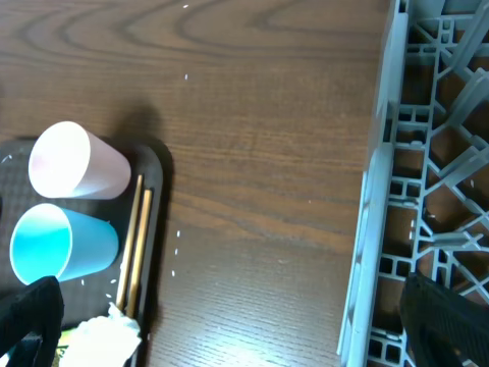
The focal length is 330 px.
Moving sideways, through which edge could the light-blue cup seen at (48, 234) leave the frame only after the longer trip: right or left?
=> right
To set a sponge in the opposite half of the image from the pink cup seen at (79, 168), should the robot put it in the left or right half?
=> right
